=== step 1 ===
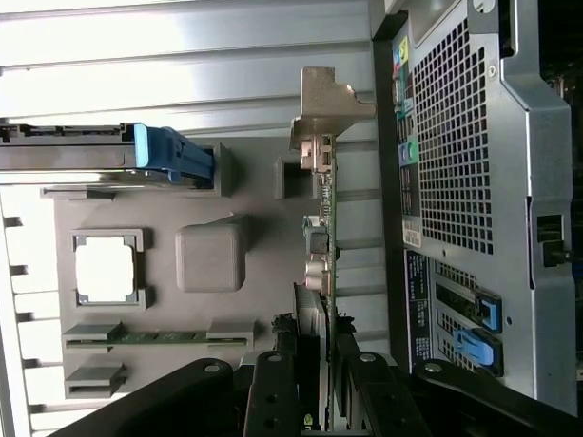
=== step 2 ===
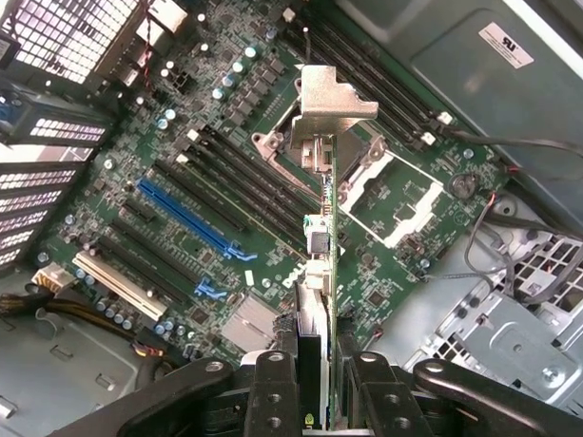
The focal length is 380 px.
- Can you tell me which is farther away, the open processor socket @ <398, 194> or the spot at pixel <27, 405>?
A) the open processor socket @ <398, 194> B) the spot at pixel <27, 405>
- A) the open processor socket @ <398, 194>
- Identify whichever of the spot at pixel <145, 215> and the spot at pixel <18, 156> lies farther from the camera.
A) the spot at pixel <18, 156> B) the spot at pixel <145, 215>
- B) the spot at pixel <145, 215>
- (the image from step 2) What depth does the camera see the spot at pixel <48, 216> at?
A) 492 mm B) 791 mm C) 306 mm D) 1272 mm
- C) 306 mm
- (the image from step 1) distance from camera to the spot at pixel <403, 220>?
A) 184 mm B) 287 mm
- B) 287 mm
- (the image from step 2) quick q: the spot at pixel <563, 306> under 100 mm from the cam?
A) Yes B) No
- B) No
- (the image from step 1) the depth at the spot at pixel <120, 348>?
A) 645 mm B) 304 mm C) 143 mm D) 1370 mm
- B) 304 mm
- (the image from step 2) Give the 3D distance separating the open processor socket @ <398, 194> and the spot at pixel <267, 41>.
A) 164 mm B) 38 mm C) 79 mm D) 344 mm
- A) 164 mm
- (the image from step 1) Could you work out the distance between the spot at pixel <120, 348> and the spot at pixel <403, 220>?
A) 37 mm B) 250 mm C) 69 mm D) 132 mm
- B) 250 mm
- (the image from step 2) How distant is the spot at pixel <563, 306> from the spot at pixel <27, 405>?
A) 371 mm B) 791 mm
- A) 371 mm
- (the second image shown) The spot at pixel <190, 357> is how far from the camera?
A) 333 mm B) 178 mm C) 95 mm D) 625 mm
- A) 333 mm
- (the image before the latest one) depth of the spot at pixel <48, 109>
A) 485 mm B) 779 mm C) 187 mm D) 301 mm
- D) 301 mm
